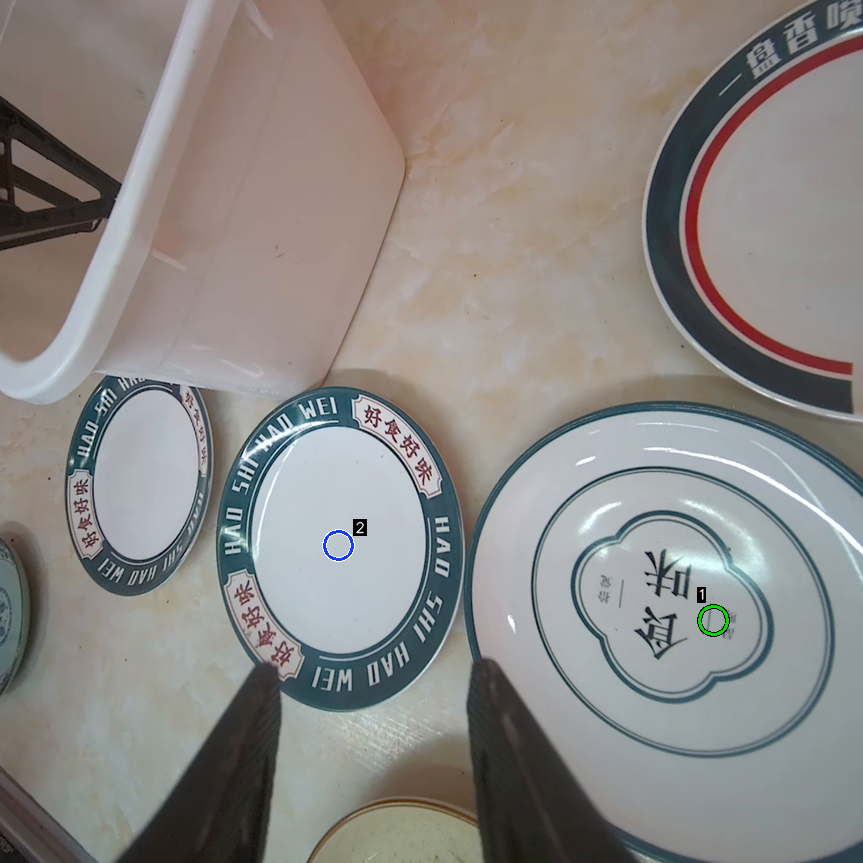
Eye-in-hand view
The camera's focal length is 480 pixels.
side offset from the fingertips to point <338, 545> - left by 1.9 cm
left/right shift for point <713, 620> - right by 15.4 cm
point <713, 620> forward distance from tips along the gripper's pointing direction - 9.0 cm
